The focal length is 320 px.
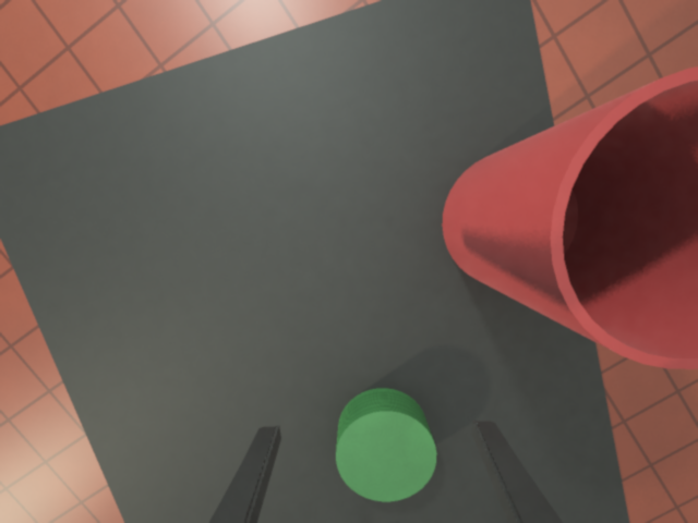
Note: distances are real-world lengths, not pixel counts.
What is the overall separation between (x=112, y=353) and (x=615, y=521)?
1.106 feet

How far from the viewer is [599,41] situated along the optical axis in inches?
6.55

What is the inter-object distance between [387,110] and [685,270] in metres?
0.144

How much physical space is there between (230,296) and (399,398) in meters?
0.117

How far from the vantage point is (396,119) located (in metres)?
0.173

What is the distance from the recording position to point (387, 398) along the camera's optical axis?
0.185 meters

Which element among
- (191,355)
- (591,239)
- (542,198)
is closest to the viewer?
(542,198)

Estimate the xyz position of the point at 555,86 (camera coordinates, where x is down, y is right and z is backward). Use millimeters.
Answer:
(-93, 110, -170)

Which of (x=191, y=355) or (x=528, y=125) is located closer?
(x=528, y=125)

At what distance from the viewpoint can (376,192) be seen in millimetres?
179

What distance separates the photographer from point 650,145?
117mm

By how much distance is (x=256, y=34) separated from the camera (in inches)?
6.66

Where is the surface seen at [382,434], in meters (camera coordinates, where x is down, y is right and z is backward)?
(0.095, 0.018, -0.174)

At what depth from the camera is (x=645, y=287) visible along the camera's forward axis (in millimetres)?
123

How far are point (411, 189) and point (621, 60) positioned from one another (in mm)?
127

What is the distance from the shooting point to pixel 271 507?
0.209 m

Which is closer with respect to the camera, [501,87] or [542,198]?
[542,198]
